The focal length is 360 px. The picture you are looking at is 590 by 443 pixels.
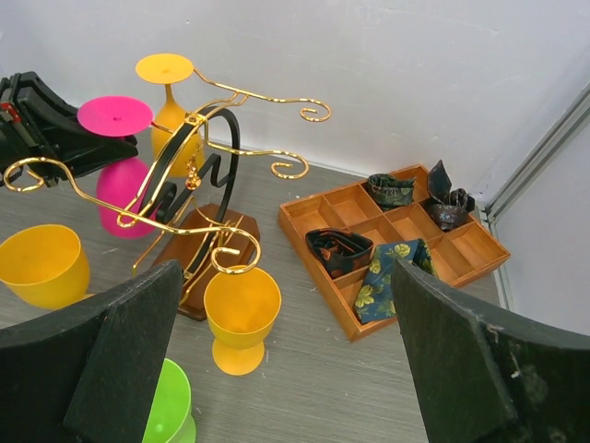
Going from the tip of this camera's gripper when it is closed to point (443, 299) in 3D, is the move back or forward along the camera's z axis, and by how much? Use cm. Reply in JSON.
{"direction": "back", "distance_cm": 4.9}

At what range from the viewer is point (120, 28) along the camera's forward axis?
0.68m

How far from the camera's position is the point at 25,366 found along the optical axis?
6.3 centimetres

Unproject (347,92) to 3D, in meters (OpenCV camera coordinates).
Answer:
(0.109, -0.254, 0.692)

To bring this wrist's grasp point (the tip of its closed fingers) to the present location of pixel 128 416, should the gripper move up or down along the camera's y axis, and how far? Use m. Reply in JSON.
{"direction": "down", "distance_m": 0.037}

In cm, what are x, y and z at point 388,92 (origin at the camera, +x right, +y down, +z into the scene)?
(18.5, -24.9, 67.6)

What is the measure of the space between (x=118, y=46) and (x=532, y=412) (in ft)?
2.76

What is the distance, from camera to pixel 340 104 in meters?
0.71

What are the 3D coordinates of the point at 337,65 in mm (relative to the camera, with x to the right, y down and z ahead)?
(87, -292, 657)

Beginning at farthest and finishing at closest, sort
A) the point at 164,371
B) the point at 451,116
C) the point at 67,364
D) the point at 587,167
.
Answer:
the point at 451,116 > the point at 587,167 > the point at 164,371 > the point at 67,364

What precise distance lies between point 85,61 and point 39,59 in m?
0.11

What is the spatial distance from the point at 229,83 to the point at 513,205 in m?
0.64

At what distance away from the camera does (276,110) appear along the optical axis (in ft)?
2.46

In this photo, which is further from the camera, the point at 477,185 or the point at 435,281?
the point at 477,185

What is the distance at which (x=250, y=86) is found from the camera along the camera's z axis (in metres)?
0.72

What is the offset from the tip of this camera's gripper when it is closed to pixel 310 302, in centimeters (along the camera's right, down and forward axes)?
(3.5, 10.6, 43.9)

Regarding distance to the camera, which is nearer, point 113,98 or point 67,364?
point 67,364

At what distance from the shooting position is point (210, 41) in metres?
0.67

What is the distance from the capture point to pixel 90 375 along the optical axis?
0.08m

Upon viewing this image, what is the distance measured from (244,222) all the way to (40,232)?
0.32 meters

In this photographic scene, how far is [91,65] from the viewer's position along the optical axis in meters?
0.75

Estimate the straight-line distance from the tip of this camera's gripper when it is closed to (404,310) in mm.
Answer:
49

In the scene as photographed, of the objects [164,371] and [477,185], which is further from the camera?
[477,185]

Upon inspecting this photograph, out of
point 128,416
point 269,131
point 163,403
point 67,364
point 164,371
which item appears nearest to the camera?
point 67,364

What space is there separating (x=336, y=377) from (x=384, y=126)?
0.49 metres

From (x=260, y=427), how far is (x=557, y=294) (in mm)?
509

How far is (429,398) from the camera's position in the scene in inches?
4.33
